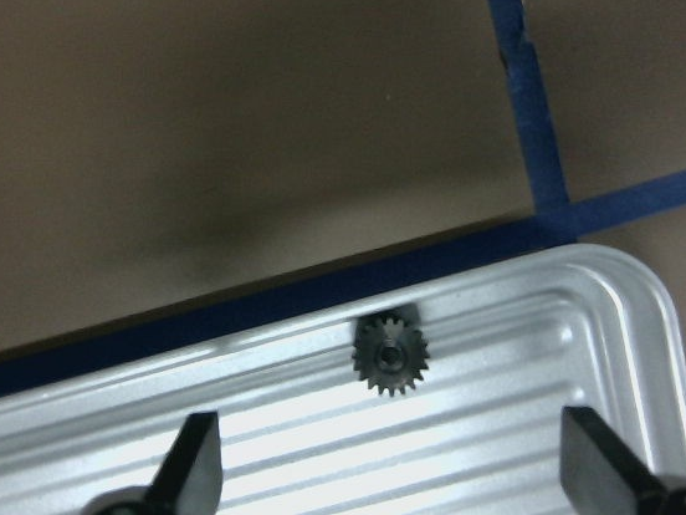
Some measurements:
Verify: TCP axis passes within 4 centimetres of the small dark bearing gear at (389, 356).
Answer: yes
